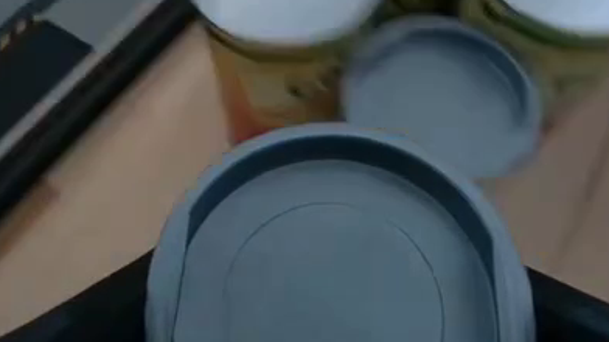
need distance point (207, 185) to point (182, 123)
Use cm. approx. 17.9 cm
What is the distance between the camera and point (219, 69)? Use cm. approx. 19.4 cm
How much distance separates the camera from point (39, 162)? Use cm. approx. 28.7 cm
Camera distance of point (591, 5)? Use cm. approx. 16.4 cm
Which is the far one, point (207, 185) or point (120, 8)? point (120, 8)
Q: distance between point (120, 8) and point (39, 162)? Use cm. approx. 119.6 cm
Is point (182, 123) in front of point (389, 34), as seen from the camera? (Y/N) N
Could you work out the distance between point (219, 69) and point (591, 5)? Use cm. approx. 12.9 cm
